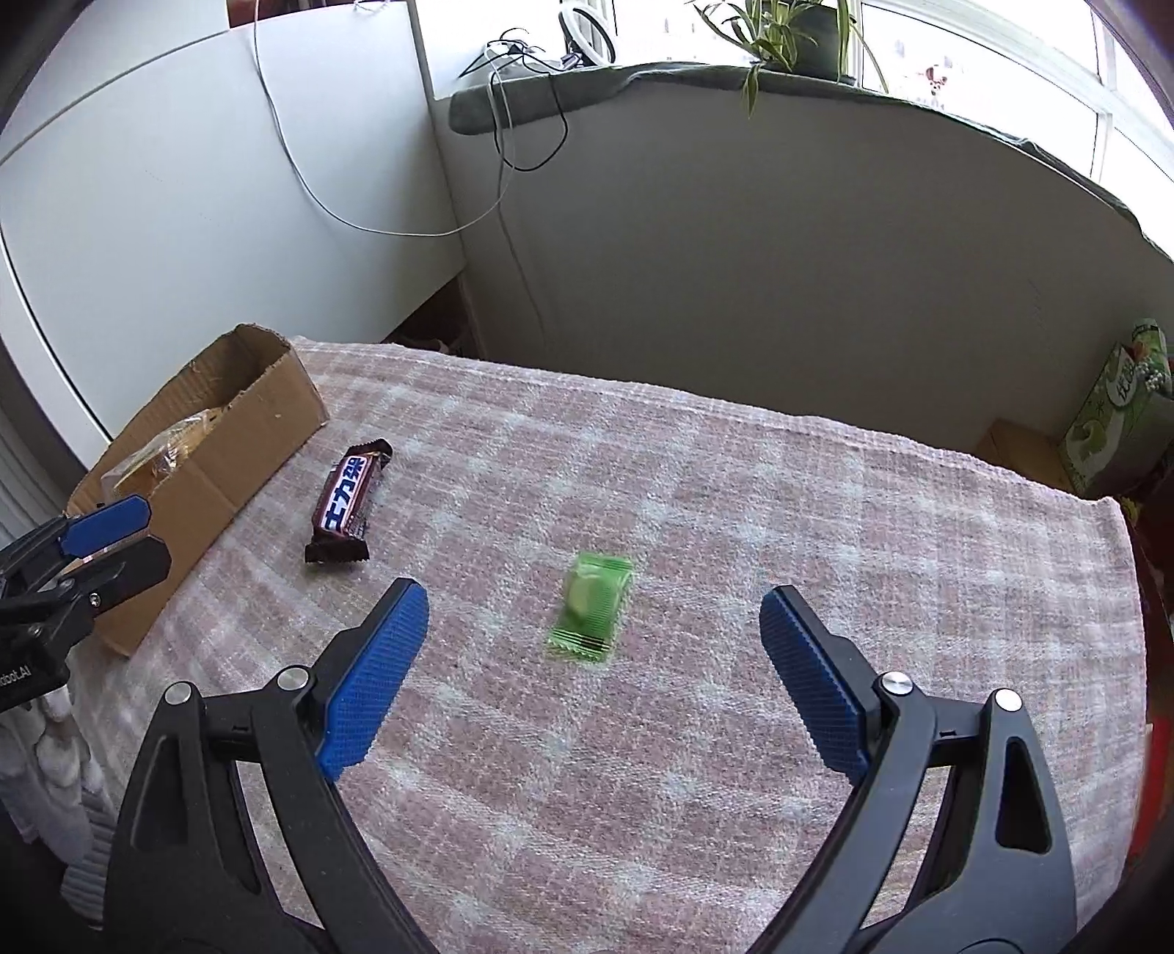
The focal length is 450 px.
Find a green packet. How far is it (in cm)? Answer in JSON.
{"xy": [596, 581], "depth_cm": 18.7}
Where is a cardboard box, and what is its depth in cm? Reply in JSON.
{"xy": [250, 369], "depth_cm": 34.1}
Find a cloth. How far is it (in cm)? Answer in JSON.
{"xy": [646, 800], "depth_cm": 12.9}
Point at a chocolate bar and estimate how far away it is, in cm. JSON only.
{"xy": [340, 514], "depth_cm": 20.5}
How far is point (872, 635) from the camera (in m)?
0.156
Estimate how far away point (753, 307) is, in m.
0.583
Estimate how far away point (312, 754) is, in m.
0.050
